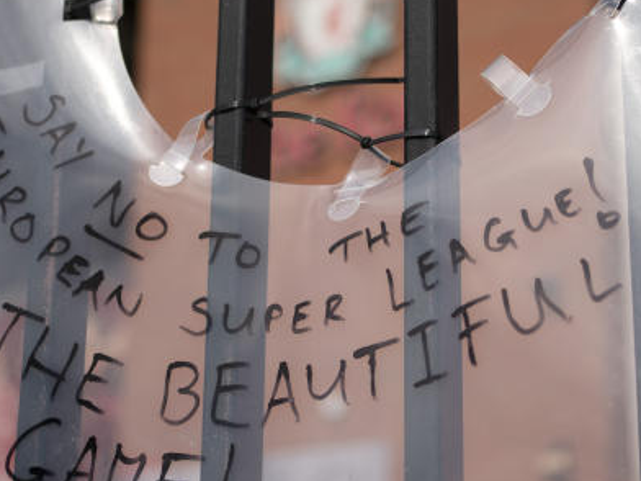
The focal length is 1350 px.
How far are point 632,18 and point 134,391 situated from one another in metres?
0.39

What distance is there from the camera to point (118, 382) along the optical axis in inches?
37.1

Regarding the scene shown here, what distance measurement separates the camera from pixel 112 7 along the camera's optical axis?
1003 mm

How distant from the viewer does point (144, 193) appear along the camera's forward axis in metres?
0.95

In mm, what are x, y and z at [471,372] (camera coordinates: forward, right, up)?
(817, 92, -80)

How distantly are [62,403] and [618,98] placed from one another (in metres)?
0.42

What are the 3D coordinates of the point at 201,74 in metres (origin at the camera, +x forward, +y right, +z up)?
(6.04, -0.53, 0.74)

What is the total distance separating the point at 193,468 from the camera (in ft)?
2.86

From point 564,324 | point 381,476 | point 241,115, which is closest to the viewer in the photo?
point 381,476

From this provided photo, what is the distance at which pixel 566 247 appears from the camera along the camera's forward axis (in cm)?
80

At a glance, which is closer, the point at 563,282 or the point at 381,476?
the point at 381,476

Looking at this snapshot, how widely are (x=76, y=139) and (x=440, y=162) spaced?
29 cm

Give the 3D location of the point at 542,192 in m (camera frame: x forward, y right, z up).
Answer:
(0.82, 0.14, 0.03)

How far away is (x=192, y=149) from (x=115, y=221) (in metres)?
0.08

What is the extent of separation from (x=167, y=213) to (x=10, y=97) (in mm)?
179

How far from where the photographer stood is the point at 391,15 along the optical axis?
5.25m

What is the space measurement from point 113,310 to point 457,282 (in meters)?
0.25

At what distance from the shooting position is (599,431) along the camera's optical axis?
0.77 metres

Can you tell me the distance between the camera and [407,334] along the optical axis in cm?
84

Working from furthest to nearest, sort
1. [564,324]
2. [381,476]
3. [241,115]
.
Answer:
[241,115] → [564,324] → [381,476]

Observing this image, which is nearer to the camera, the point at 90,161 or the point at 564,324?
the point at 564,324

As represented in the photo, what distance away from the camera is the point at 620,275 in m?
0.78
